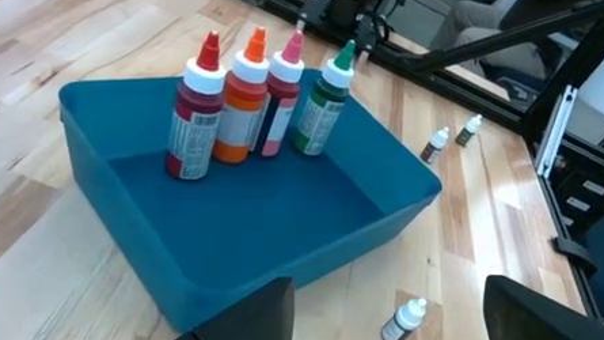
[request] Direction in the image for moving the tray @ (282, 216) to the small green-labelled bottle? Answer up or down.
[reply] up
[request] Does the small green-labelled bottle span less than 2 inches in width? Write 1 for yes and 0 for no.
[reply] 1
